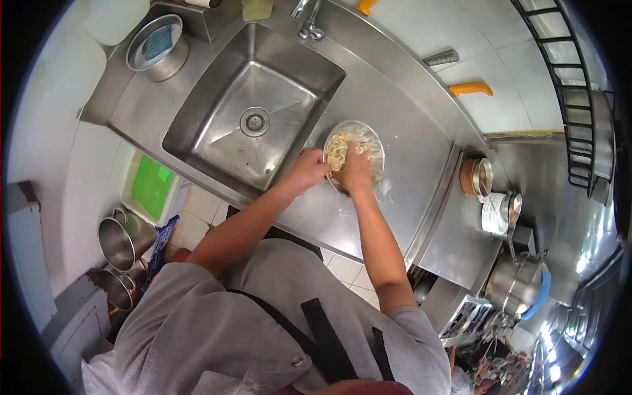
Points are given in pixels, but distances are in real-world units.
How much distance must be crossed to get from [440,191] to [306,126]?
571 mm

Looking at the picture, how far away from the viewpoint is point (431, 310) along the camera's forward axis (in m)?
1.078

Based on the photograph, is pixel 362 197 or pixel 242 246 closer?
pixel 242 246

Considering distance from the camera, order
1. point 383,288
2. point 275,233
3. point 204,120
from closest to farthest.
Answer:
point 383,288 → point 275,233 → point 204,120

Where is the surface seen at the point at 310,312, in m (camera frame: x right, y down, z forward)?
(-0.011, 0.144, 0.220)

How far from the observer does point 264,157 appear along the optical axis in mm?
753

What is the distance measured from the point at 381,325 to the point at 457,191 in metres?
0.658

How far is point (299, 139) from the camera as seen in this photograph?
74.7 cm

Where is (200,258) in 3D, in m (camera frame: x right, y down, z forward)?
(-0.214, 0.114, 0.304)

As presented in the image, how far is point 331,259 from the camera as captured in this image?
147.3cm

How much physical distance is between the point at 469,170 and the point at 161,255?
189.3 cm

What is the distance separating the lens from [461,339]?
3.545 feet

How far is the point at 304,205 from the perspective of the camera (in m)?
0.550

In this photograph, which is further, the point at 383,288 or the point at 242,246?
the point at 383,288

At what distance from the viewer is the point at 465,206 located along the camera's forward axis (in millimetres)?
704

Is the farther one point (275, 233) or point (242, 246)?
point (275, 233)

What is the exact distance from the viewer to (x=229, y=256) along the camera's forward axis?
32.4cm

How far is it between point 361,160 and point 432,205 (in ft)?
1.335

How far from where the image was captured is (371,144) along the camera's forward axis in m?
0.529

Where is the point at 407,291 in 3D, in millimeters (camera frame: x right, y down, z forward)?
(170, 188, 337)

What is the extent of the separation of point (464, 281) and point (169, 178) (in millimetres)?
1641

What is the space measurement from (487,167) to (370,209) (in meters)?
0.648

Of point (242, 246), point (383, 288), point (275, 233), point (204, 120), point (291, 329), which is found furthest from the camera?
point (204, 120)
